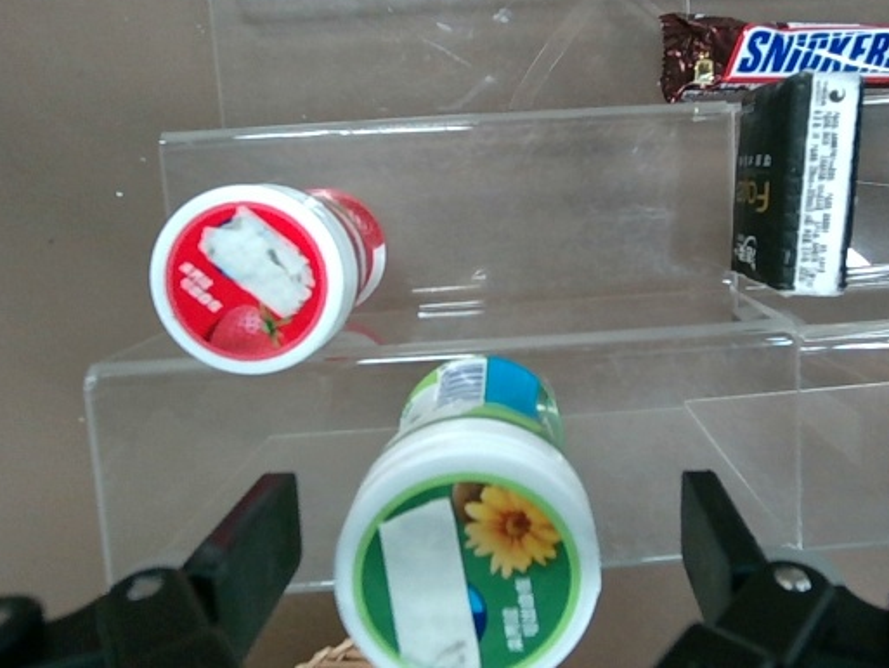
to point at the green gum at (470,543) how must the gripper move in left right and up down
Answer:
0.003 metres to the left; 0.001 metres down.
